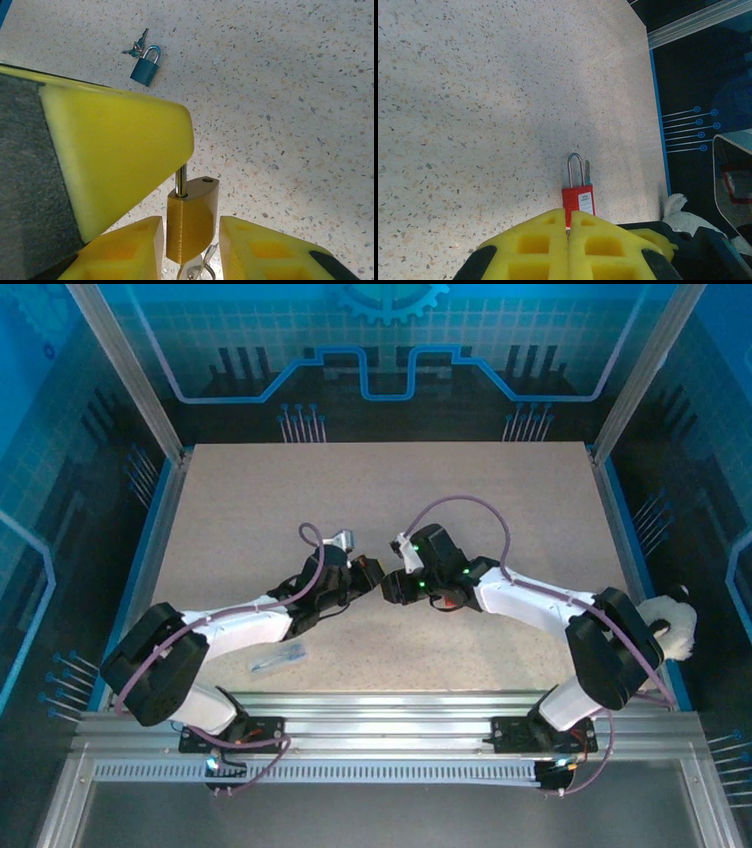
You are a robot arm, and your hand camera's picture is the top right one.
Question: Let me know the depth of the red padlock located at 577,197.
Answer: 26.3 cm.

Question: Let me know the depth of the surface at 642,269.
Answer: 5.4 cm.

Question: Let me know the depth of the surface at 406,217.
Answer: 14.9 cm.

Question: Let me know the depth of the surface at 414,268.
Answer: 14.9 cm.

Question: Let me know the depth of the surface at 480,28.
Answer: 22.0 cm.

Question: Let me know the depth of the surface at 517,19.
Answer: 26.0 cm.

